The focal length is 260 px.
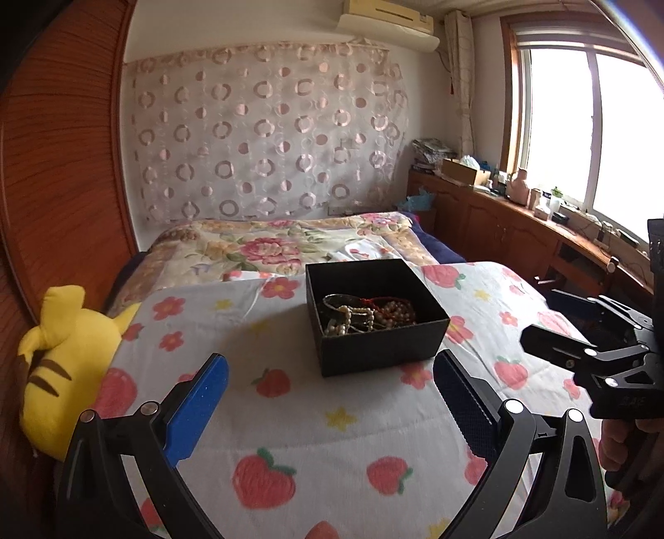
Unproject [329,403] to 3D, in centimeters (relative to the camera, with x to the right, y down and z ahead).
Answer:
(-0.2, 10.9, 21.1)

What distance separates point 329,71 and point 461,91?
1084 millimetres

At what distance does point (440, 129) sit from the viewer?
192.6 centimetres

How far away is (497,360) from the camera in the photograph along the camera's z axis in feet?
0.808

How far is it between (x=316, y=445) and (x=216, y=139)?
2.021 m

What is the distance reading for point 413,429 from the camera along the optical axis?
0.610ft

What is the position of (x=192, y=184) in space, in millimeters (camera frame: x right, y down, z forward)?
(-1083, -767, 1678)

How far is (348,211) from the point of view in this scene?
7.058 feet

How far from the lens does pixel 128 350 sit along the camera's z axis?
23.5 centimetres

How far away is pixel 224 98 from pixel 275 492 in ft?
6.924

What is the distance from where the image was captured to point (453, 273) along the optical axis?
0.417 metres

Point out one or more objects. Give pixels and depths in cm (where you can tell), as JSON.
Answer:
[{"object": "yellow plush toy", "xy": [71, 365]}, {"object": "wooden wardrobe", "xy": [54, 166]}, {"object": "floral quilt", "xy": [282, 245], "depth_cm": 112.1}, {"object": "strawberry-print blanket", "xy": [316, 440], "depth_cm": 18.0}, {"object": "black open box", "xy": [382, 348], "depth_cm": 22.6}, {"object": "wooden cabinet", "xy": [519, 232], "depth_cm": 114.7}]

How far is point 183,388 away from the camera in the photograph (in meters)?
0.076

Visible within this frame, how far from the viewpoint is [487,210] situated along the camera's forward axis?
1362mm

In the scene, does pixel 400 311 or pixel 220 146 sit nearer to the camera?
pixel 400 311

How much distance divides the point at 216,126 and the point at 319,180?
0.949 m

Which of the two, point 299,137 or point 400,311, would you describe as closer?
point 400,311

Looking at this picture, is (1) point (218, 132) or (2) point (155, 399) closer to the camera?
(2) point (155, 399)
